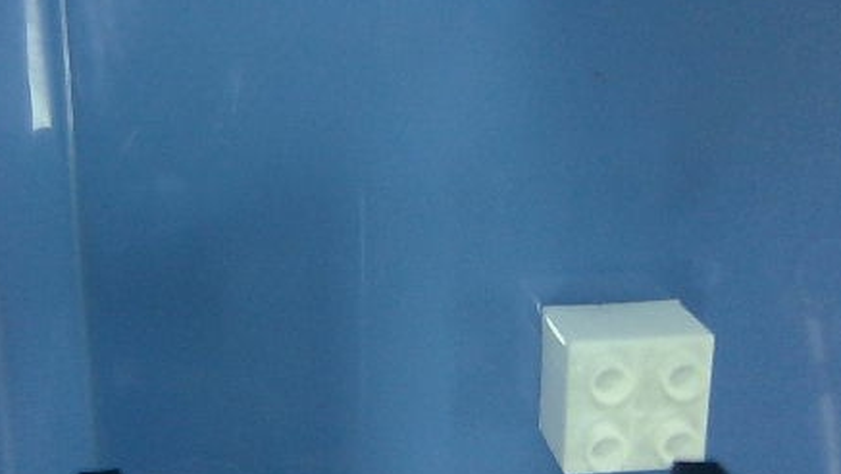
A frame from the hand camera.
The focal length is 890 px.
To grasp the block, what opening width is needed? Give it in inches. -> around 1.4 in
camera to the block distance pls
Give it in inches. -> around 7.5 in
